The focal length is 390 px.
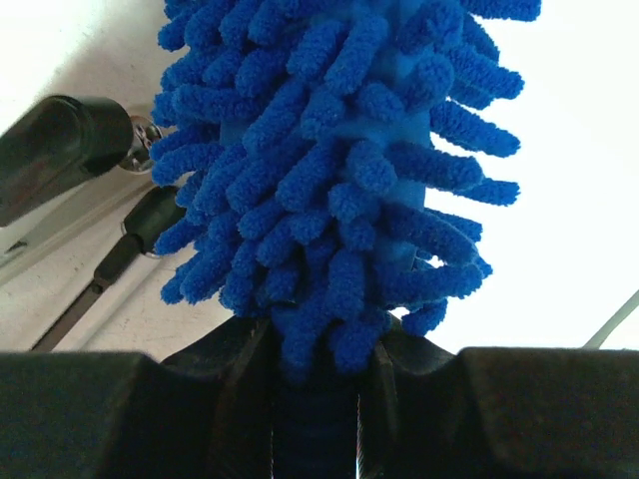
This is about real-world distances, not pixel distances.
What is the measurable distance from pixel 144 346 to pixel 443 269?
18.9 cm

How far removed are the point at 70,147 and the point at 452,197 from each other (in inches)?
6.51

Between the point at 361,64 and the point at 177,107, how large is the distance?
47 mm

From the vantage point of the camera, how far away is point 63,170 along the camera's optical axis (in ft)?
0.480

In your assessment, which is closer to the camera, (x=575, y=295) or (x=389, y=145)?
(x=389, y=145)

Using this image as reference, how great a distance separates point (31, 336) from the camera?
0.213 meters

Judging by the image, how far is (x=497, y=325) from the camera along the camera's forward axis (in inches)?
7.88

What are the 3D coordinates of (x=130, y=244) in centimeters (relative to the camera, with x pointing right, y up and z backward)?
(-9.4, -0.3, -19.3)

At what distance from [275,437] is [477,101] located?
10.1 cm

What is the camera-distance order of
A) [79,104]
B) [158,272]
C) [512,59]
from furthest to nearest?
[158,272] > [512,59] > [79,104]

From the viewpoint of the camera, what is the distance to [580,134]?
0.601ft

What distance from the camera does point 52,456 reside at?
0.031m

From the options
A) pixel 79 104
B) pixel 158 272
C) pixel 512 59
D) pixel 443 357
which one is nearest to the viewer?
pixel 443 357

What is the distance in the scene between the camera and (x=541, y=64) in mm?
180

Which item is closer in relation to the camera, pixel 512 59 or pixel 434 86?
pixel 434 86

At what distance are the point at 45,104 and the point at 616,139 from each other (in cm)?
24.3

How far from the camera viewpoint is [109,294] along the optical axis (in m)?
0.203

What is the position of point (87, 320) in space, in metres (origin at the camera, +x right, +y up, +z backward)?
(-0.124, -0.044, -0.208)

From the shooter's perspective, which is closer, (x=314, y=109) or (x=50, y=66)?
(x=314, y=109)

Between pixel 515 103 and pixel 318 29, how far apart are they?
138 millimetres

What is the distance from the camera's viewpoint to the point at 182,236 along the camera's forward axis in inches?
4.38

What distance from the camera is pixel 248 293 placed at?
9.7 centimetres

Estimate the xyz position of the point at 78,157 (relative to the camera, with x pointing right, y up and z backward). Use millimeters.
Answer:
(-90, 31, -145)
